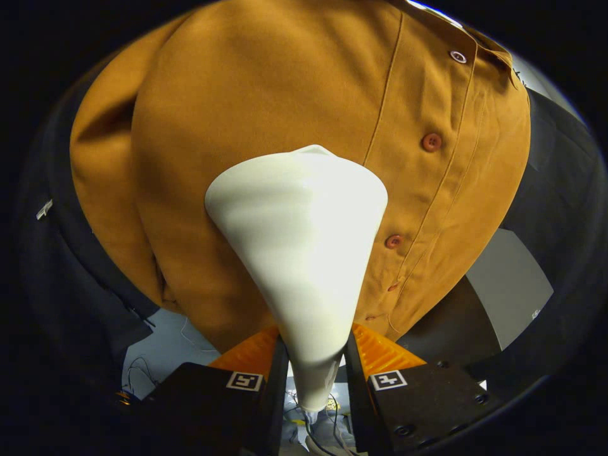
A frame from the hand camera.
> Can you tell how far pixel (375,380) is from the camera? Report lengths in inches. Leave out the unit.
2.3
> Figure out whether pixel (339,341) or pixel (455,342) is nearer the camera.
pixel (339,341)
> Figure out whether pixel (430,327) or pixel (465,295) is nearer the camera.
pixel (465,295)
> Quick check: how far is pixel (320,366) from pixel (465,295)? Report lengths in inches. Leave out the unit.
10.7
